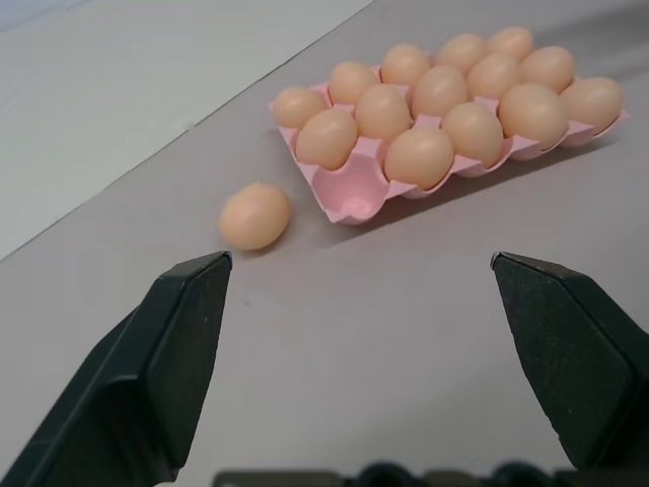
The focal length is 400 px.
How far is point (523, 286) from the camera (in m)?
0.090
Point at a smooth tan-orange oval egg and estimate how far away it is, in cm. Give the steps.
Location: (326, 142)
Edge pixels: (319, 165), (334, 108)
Size in pixels = √((334 − 319)² + (165 − 108)²) = 59 px
Physical size ≈ 4.1 cm
Depth = focal length × physical size ÷ size in pixels = 400 × 4.1 ÷ 59 = 27.8 cm
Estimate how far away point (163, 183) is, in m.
0.304
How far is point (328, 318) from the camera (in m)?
0.222
